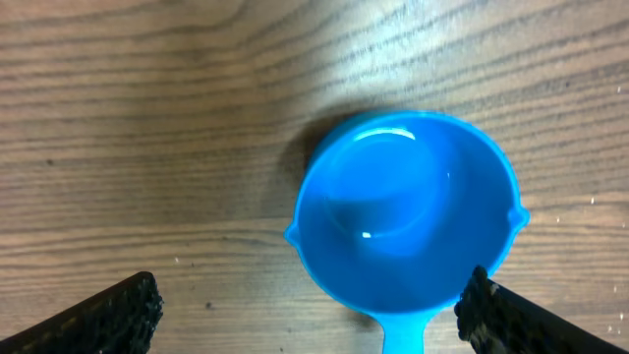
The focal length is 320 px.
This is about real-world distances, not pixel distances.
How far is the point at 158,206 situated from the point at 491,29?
186 mm

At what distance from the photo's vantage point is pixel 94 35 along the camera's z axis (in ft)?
0.473

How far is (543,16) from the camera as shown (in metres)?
0.141

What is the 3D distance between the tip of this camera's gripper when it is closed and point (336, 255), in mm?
62

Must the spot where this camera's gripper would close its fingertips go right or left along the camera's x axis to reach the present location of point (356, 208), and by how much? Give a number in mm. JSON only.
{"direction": "right", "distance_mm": 22}

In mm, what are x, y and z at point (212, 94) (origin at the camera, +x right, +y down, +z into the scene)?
(-49, -40, 153)

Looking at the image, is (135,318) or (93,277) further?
(93,277)

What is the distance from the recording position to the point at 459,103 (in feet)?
0.505

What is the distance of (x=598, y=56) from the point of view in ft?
0.482

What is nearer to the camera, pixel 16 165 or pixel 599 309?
pixel 16 165

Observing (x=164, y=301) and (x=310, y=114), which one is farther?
(x=164, y=301)

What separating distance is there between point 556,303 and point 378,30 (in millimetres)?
192

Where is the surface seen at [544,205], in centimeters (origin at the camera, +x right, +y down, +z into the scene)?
(12.4, 1.5, 17.1)

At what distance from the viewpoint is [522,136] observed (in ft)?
0.522

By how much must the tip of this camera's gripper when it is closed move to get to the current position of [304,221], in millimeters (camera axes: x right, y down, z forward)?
(-4, -16, 36)

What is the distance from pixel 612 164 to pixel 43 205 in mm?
303

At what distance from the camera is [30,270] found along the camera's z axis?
0.608 ft

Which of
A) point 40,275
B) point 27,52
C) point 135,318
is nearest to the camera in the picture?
point 135,318

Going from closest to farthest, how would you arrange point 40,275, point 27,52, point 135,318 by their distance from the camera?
point 135,318 → point 27,52 → point 40,275

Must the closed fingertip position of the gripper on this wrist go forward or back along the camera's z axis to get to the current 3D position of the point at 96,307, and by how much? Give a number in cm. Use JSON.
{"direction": "back", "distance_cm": 2.5}

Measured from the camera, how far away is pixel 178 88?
0.497 ft

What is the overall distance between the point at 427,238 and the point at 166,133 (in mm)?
143

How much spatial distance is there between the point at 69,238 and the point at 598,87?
0.939ft

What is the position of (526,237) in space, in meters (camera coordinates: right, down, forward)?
(0.118, 0.033, 0.178)

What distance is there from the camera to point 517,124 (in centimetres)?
15.7

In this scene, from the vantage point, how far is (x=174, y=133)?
0.521 feet

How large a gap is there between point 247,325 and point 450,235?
0.439 feet
